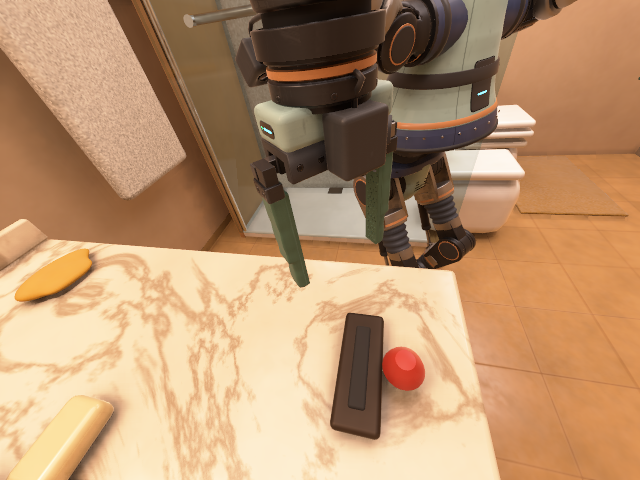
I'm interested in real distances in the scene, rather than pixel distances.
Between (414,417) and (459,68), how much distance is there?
2.168ft

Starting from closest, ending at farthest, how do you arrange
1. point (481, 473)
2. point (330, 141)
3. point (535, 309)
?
point (330, 141)
point (481, 473)
point (535, 309)

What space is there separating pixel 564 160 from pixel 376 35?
9.664 feet

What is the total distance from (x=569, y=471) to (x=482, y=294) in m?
0.70

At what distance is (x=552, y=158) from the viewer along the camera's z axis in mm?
2164

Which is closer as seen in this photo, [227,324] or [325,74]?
[325,74]

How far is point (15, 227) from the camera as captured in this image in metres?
0.53

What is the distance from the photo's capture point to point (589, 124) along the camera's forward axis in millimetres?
2027

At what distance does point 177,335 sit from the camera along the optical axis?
356mm

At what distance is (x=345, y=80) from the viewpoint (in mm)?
121

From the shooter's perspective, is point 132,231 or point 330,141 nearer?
point 330,141

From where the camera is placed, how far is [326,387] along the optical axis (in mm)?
283

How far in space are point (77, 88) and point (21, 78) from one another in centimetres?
23.5

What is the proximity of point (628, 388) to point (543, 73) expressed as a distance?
2118 millimetres

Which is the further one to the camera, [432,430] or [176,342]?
[176,342]

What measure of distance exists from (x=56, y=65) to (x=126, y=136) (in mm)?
263

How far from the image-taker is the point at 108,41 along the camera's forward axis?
91.8 cm

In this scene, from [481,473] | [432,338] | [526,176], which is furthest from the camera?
[526,176]

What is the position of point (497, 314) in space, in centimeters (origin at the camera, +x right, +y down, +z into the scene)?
(89.0, 37.4, 123.4)

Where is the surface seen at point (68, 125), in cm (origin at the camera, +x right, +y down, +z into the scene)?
(-84.9, -38.7, 83.1)

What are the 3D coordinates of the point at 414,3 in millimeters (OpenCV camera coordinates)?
(172, -431, 449)

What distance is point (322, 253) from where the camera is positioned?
5.552ft

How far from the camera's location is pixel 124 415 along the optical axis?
0.944 ft
